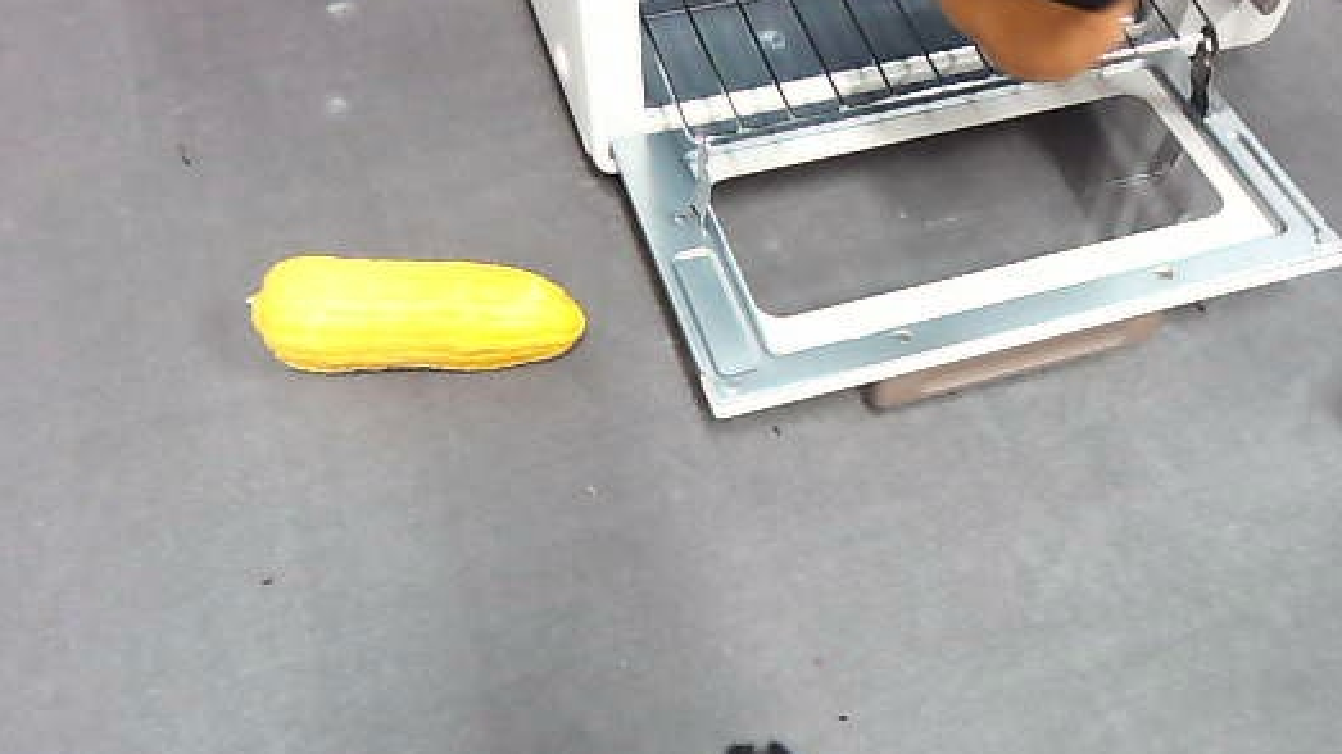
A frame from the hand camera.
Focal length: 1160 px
Prompt: To pick up the yellow corn cob, how wide is it across (centimeters)? Round it. Answer in JSON.
Response: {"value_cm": 4}

Prompt: Depth comparison between the yellow corn cob and the orange-brown potato: which is farther? Answer in JSON.
Response: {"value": "yellow corn cob"}

